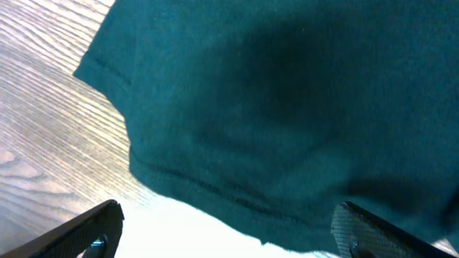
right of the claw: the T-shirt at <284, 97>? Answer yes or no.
Yes

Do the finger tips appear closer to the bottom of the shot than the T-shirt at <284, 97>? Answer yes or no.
Yes

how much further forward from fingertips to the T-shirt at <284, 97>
1.4 in

